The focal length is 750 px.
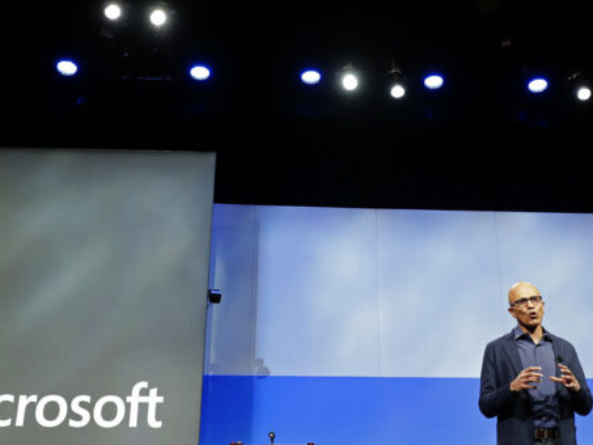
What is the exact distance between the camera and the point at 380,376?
646cm

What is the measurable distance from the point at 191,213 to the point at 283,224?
4.29 ft

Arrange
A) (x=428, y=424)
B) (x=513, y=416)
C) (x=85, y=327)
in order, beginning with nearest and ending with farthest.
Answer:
(x=513, y=416)
(x=85, y=327)
(x=428, y=424)

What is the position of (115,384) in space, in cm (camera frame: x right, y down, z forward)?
(-129, 115, 524)

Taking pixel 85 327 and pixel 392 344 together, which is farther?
pixel 392 344

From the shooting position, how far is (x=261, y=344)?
644 cm

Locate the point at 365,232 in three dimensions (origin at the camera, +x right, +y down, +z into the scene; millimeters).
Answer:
(633, 90, 6914)

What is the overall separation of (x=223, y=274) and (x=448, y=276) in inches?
79.6

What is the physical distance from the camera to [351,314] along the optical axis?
6.64 metres

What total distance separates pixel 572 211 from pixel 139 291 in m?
4.11

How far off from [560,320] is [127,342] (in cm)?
380

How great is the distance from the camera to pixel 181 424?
517 cm

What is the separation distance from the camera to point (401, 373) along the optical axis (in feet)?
21.3

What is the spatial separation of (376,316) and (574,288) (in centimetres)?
180

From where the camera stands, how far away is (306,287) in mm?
6686

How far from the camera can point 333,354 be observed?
256 inches

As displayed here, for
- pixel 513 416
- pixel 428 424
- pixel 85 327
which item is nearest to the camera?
pixel 513 416

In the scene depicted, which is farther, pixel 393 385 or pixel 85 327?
pixel 393 385

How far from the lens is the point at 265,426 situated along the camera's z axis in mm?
6166

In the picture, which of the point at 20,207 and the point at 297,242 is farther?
the point at 297,242

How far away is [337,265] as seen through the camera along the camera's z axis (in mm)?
6783

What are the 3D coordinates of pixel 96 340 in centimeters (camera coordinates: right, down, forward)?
(-146, 86, 535)

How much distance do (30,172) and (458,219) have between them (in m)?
3.83
